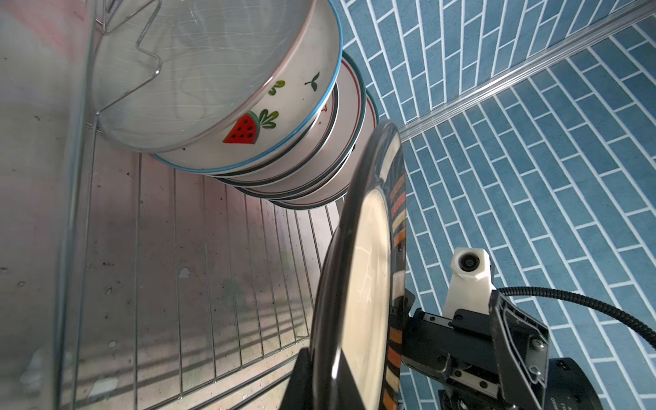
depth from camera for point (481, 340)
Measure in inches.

7.8

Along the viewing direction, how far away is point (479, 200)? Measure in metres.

0.640

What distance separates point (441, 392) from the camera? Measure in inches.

7.7

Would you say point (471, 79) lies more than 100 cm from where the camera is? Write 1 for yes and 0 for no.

0

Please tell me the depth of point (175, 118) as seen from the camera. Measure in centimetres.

15.7

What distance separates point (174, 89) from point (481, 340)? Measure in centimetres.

30.9

